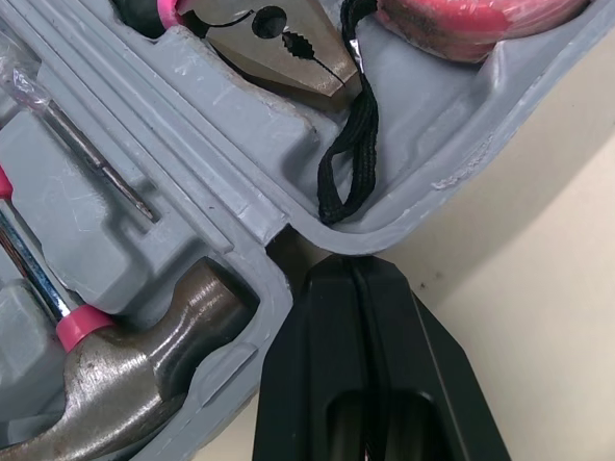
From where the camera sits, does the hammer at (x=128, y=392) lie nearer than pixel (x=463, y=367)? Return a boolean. false
